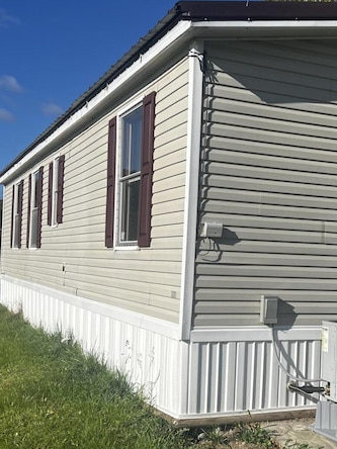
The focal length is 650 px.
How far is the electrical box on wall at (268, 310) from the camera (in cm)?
563.7
